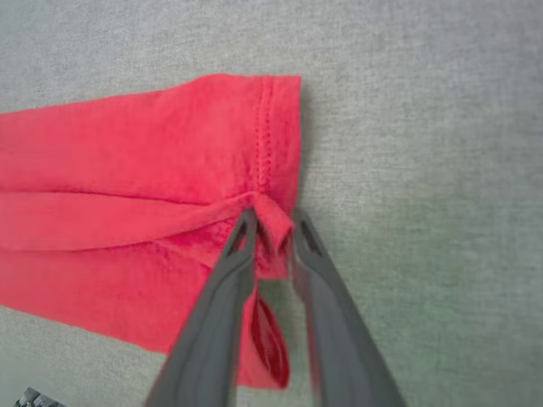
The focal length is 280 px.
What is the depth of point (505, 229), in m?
0.097
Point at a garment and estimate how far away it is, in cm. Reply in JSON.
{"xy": [78, 198], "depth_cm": 15.7}
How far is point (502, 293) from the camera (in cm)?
9.6
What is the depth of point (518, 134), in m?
0.098
